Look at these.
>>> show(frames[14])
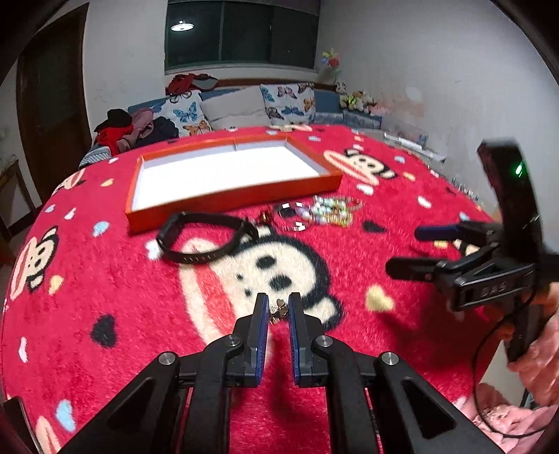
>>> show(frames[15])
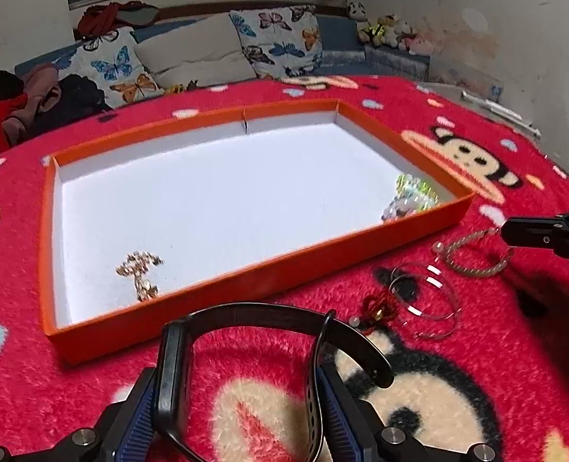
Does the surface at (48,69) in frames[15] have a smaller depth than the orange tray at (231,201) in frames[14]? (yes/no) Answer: no
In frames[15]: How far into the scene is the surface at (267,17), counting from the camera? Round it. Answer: about 1.66 metres
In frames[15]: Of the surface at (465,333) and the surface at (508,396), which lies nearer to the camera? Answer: the surface at (508,396)
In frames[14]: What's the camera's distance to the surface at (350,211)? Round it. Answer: about 0.28 metres
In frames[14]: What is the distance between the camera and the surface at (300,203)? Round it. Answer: about 0.28 metres
